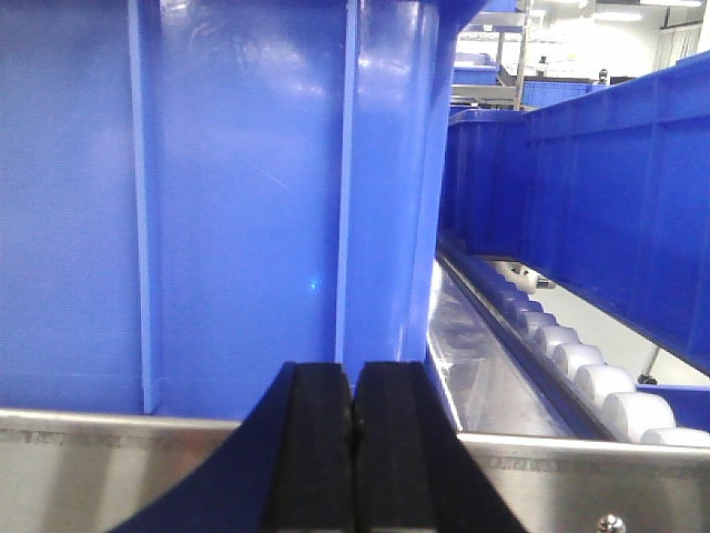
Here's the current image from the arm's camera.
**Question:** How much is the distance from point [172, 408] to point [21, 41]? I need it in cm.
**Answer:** 14.4

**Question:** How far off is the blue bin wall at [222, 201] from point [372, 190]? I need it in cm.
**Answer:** 5.3

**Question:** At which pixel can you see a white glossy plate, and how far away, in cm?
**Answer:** not found

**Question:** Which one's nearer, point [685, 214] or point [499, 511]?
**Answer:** point [499, 511]

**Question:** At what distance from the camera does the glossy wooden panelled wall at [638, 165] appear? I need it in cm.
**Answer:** no glossy wooden panelled wall in view

